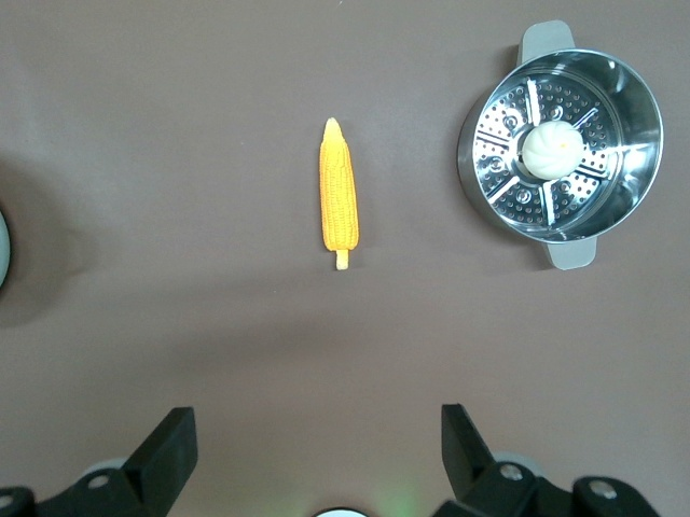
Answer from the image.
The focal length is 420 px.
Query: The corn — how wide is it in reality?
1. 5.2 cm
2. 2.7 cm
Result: 1.
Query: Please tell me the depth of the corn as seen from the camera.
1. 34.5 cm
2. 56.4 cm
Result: 2.
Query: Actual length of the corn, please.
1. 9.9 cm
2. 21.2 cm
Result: 2.
